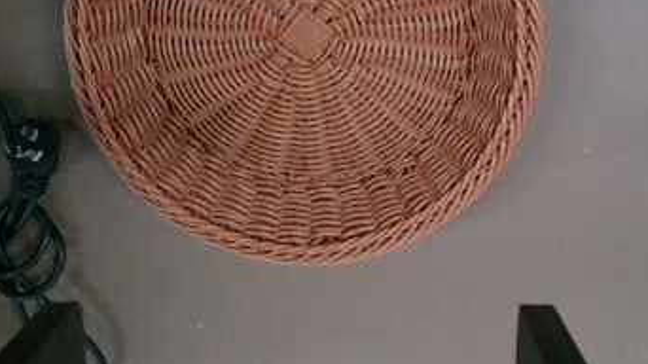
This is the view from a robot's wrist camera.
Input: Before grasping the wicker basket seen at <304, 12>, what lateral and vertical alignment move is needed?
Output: 0.024 m to the left; 0.042 m up.
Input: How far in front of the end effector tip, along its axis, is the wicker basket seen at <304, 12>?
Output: 0.334 m.
